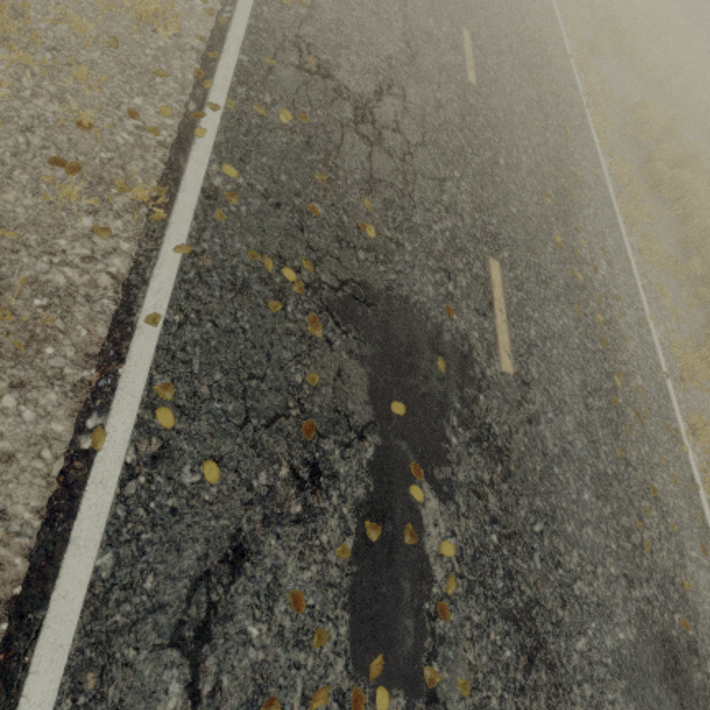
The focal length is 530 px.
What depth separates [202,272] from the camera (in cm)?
404

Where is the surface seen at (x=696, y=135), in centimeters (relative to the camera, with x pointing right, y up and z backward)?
(1041, 688, -1726)

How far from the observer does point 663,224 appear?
451 inches

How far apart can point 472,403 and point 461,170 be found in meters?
3.29

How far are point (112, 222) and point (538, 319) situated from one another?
192 inches

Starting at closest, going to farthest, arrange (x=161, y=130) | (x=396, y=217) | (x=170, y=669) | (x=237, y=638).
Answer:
(x=170, y=669)
(x=237, y=638)
(x=161, y=130)
(x=396, y=217)

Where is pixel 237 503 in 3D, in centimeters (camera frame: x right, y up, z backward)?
(-80, -98, -352)

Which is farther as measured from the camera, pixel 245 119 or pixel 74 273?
pixel 245 119

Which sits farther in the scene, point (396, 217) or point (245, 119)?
point (396, 217)

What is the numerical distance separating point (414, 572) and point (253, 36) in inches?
220

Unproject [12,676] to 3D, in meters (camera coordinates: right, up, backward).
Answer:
(-1.73, -1.61, -2.58)

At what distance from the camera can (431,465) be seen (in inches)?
182

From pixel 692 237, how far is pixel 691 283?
1031mm

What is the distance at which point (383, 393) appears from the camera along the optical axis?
462 cm

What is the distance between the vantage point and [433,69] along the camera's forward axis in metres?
7.56

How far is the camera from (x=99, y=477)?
3.09m

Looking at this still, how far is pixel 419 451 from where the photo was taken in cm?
461

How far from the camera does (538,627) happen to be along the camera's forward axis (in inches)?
184

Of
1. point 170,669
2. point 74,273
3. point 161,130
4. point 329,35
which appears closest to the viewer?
point 170,669

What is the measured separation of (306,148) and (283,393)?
2746 millimetres

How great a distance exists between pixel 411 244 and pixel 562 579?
343cm

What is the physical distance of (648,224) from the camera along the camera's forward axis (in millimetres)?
10947

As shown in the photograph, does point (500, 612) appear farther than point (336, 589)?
Yes
